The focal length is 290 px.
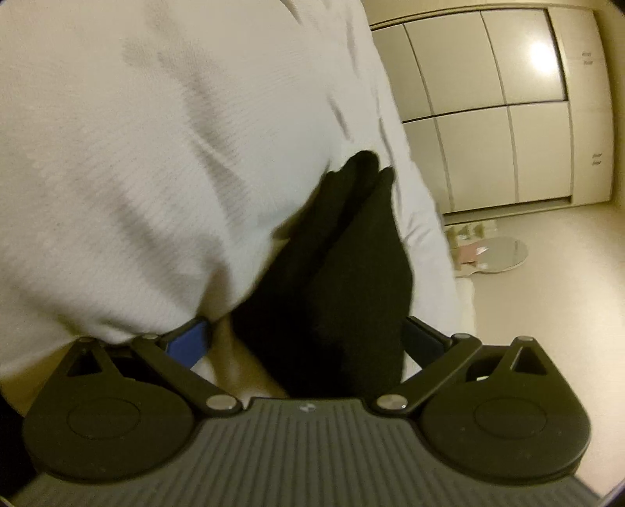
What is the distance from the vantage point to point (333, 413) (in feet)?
0.189

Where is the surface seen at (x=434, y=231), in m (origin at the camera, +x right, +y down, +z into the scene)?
(0.466, -0.066, 1.002)

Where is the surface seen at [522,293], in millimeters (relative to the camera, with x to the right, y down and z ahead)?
(1414, 296, 1529)

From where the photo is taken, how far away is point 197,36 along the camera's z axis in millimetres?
120

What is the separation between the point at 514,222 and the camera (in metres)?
2.041

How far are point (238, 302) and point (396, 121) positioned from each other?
105.4 cm

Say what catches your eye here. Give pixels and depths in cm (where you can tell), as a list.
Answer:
- round mirror (500, 254)
- black garment (336, 281)
- white bed cover (137, 156): 9.2 cm

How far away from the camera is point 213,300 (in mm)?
128

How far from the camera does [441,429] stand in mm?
48

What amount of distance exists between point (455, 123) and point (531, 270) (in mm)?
1248

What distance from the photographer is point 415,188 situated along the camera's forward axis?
3.609ft

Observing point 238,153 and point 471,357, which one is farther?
point 238,153

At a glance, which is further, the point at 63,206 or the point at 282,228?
the point at 282,228

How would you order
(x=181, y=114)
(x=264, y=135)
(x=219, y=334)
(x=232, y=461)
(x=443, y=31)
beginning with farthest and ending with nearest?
1. (x=443, y=31)
2. (x=264, y=135)
3. (x=219, y=334)
4. (x=181, y=114)
5. (x=232, y=461)

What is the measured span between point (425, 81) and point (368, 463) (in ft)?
7.690

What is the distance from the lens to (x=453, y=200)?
2.252m

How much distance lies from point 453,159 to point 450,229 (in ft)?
1.936

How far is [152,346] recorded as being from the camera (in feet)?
0.271
